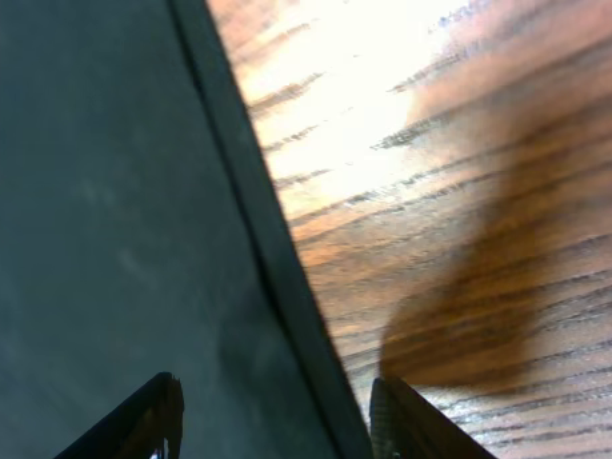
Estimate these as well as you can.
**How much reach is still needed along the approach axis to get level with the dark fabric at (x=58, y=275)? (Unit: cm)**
3.6 centimeters

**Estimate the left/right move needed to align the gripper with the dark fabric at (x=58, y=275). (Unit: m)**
0.062 meters to the left

